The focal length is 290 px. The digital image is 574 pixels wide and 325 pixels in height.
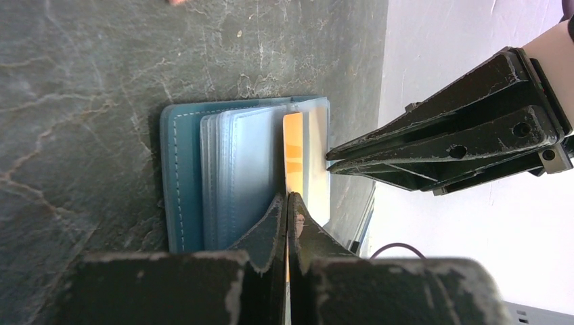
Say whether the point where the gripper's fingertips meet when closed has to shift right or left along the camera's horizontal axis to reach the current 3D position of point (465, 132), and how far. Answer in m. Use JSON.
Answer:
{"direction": "right", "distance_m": 0.107}

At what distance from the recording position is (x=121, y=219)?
0.085 metres

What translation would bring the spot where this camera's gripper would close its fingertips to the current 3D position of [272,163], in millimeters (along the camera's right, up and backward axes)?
(-8, 19, 4)

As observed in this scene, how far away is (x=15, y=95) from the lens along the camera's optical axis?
5.9 centimetres

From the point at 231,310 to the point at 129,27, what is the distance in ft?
0.265

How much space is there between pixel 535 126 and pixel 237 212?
6.24 inches

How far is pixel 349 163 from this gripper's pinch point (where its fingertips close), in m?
0.068

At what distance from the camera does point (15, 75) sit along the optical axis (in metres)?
0.058

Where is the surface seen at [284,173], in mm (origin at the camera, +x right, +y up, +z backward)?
(-4, -5, -157)

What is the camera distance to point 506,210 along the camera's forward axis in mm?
573

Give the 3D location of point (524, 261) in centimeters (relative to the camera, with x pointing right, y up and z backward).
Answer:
(47.8, -20.1, -59.5)

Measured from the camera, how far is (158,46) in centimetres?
8.8

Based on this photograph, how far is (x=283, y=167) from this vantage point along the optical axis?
156mm

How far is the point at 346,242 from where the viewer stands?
424 millimetres

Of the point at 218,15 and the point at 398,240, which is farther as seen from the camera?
the point at 398,240

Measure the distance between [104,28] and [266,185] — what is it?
0.089 metres

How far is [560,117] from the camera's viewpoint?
0.160 metres

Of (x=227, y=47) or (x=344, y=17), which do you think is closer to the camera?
(x=227, y=47)

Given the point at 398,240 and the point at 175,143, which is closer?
the point at 175,143

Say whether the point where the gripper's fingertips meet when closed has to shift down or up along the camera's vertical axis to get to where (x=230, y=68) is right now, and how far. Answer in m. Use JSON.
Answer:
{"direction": "up", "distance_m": 0.058}

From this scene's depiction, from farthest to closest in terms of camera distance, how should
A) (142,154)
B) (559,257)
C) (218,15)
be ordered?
(559,257) > (218,15) > (142,154)

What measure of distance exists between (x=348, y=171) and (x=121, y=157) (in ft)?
0.506

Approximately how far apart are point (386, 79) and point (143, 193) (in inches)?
21.98

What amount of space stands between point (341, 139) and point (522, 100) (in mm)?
171

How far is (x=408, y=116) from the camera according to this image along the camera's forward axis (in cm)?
19.3

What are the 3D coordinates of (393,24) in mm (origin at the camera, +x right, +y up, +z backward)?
(184, 250, -525)

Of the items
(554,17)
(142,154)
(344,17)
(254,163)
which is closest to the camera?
(142,154)
